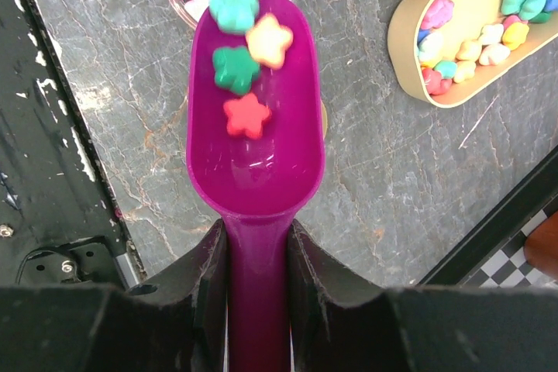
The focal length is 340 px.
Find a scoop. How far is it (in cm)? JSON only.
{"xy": [256, 177], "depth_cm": 14.9}
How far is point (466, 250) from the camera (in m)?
0.459
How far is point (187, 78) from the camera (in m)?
0.259
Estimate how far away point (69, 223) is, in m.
0.280
